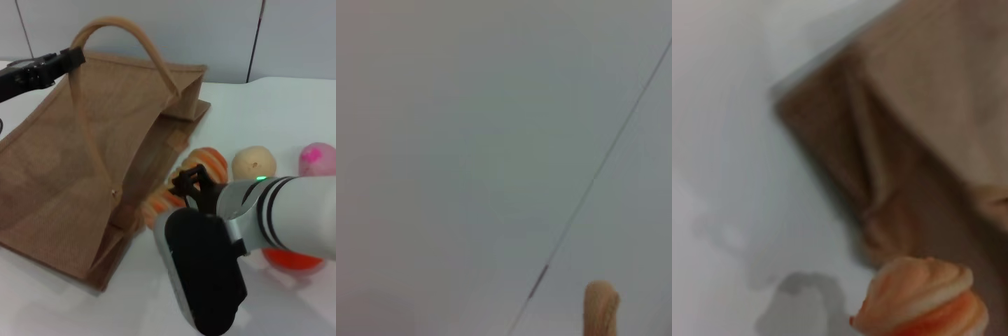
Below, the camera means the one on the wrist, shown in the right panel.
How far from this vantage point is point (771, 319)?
208mm

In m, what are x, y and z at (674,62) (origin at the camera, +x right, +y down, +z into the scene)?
(-0.073, -0.046, 0.186)

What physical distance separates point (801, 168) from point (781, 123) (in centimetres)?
2.7

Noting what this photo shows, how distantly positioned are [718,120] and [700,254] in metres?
0.062

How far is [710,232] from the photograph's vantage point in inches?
7.54

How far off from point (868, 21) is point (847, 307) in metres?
0.176

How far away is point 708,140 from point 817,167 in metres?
0.064

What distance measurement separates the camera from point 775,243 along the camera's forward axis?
214 mm

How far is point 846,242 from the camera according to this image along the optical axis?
244mm

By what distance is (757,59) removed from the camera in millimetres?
213

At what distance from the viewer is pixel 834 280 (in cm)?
23.7

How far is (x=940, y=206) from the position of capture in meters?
0.283

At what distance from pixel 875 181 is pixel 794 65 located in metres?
0.076

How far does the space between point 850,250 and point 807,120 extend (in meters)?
0.080

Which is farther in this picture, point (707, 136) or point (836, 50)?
point (836, 50)

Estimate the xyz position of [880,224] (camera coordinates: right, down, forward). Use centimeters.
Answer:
(2.3, 3.2, 24.2)

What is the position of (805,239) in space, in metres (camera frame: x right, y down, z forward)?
(-0.018, 0.038, 0.226)

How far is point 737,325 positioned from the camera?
0.197m

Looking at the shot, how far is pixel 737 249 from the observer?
0.200 metres

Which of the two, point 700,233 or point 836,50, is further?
point 836,50
